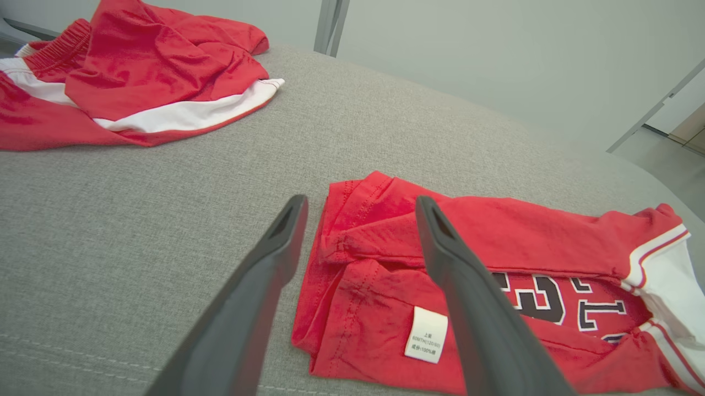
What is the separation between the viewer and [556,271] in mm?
223

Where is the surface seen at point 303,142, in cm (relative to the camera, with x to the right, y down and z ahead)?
(-4.5, -4.4, 25.3)

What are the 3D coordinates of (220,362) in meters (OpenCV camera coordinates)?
(-0.029, 0.038, 0.058)

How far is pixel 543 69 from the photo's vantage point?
2.262 feet

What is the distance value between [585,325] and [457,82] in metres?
0.68

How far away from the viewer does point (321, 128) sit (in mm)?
273

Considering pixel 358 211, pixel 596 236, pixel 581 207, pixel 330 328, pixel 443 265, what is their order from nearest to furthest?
pixel 443 265 → pixel 330 328 → pixel 358 211 → pixel 596 236 → pixel 581 207

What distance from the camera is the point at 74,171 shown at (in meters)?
0.19

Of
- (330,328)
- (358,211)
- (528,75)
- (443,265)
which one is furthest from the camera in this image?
(528,75)

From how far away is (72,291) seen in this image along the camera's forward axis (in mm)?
151

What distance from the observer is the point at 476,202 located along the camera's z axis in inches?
9.01

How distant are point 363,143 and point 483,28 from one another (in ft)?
1.95

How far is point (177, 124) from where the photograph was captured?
220mm

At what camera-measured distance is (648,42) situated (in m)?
0.61

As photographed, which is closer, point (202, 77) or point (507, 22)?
point (202, 77)

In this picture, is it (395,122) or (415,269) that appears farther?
(395,122)

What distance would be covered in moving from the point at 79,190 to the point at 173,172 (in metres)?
0.06

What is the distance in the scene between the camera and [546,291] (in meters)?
0.22

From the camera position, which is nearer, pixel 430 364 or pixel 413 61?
pixel 430 364

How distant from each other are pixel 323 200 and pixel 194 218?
9.3 cm

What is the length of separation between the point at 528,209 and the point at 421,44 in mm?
596

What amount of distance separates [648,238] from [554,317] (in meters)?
0.16

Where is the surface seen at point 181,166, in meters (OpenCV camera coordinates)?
(-0.132, -0.018, 0.207)
